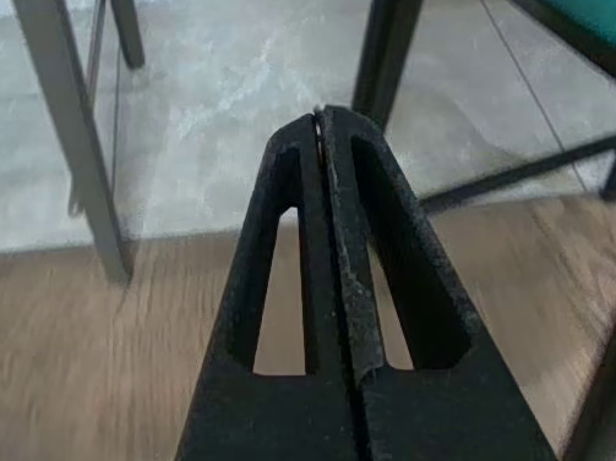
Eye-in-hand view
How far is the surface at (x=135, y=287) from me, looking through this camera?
37.0 in, roughly.

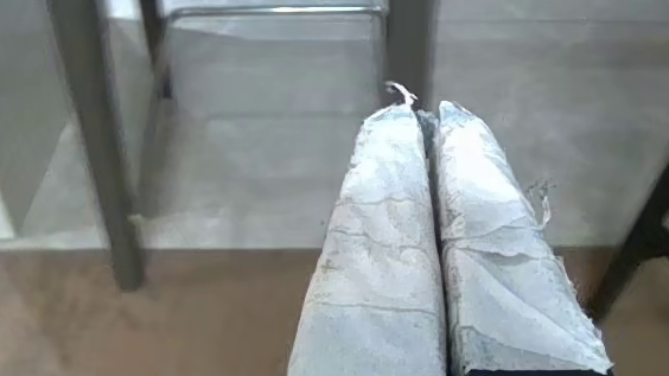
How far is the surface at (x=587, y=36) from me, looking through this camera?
57.6 in, roughly.

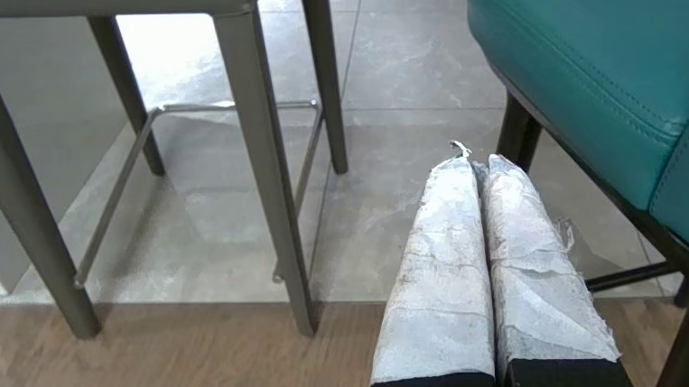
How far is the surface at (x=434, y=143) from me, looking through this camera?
52.3 in, roughly.

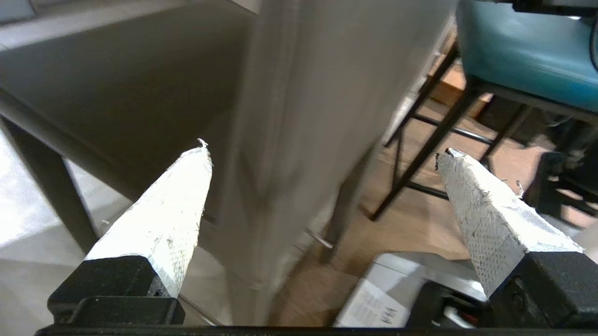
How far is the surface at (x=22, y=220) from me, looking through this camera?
32.7 in, roughly.

